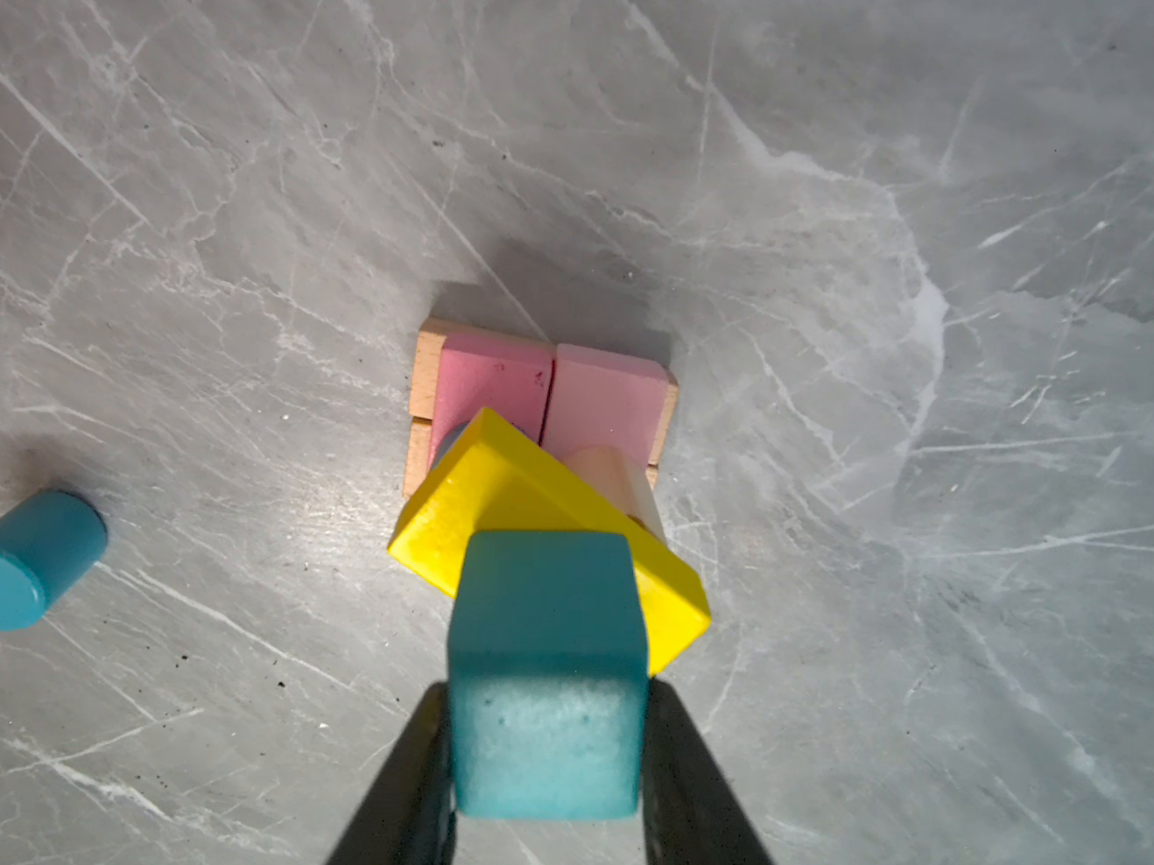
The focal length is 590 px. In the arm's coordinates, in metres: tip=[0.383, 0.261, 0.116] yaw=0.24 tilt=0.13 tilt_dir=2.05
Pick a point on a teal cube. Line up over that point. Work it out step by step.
Teal cube: pixel (542, 605)
Spot straight below the gripper: (542, 713)
Error right in the picture ≈ 0.000 m
Error up in the picture ≈ 0.016 m
Picture right, in the arm's axes = (cos(yaw), sin(yaw)) = (cos(0.24), sin(0.24)) = (0.971, 0.238)
Picture up, in the arm's axes = (-sin(yaw), cos(yaw)) = (-0.238, 0.971)
Move = error right × picture right + error up × picture up = 0.000 × (0.971, 0.238) + 0.016 × (-0.238, 0.971) = (-0.004, 0.016) m
New position = tip + move = (0.383, 0.261) + (-0.004, 0.016) = (0.379, 0.277) m
Length of the move = √((-0.004)² + 0.016²) = 0.016 m
Already lined up (within 0.02 m)? 0.016 < 0.02, so yes
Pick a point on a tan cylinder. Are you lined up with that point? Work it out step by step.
Tan cylinder: pixel (614, 472)
Spot straight below the gripper: (542, 713)
Error right in the picture ≈ 0.016 m
Error up in the picture ≈ 0.010 m
Picture right, in the arm's axes = (cos(yaw), sin(yaw)) = (cos(0.24), sin(0.24)) = (0.971, 0.238)
Picture up, in the arm's axes = (-sin(yaw), cos(yaw)) = (-0.238, 0.971)
Move = error right × picture right + error up × picture up = 0.016 × (0.971, 0.238) + 0.010 × (-0.238, 0.971) = (0.013, 0.014) m
New position = tip + move = (0.383, 0.261) + (0.013, 0.014) = (0.396, 0.275) m
Length of the move = √(0.013² + 0.014²) = 0.019 m
Lined up (within 0.02 m)? 0.019 < 0.02, so yes
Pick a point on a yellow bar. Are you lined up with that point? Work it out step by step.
Yellow bar: pixel (509, 495)
Spot straight below the gripper: (542, 713)
Error right in the picture ≈ -0.007 m
Error up in the picture ≈ 0.023 m
Picture right, in the arm's axes = (cos(yaw), sin(yaw)) = (cos(0.24), sin(0.24)) = (0.971, 0.238)
Picture up, in the arm's axes = (-sin(yaw), cos(yaw)) = (-0.238, 0.971)
Move = error right × picture right + error up × picture up = -0.007 × (0.971, 0.238) + 0.023 × (-0.238, 0.971) = (-0.012, 0.021) m
New position = tip + move = (0.383, 0.261) + (-0.012, 0.021) = (0.371, 0.282) m
Length of the move = √((-0.012)² + 0.021²) = 0.024 m
Lined up (within 0.02 m)? 0.024 ≥ 0.02, so no
